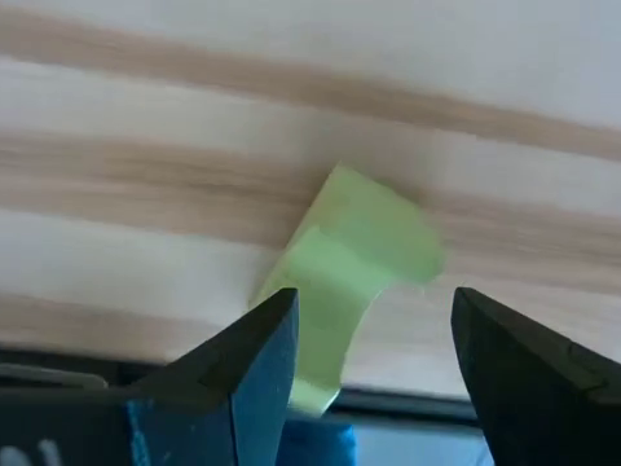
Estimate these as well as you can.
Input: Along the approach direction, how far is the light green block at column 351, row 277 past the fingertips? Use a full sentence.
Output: The light green block at column 351, row 277 lies ahead of the gripper tips, along the gripper axis, by 18 mm.
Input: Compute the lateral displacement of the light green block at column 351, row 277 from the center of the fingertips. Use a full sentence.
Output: In the left-right direction, the light green block at column 351, row 277 is displaced from the claw by 7 mm to the left.
